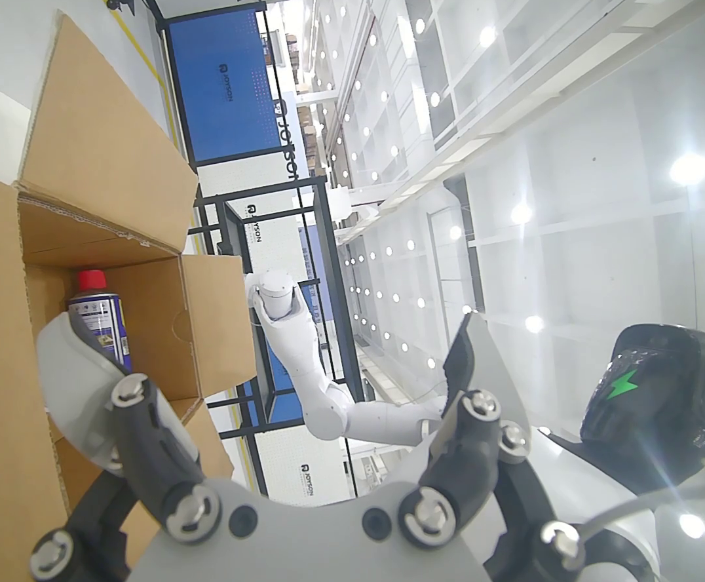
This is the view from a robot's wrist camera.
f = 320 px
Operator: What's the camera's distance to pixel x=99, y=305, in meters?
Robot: About 0.375 m
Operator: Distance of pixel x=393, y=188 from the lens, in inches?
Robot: About 241.3 in
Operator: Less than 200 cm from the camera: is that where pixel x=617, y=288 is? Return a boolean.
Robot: False
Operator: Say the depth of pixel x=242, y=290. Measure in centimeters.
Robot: About 57.0 cm
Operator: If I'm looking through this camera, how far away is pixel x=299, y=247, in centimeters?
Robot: About 326.6 cm
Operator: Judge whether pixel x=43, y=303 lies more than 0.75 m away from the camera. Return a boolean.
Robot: False
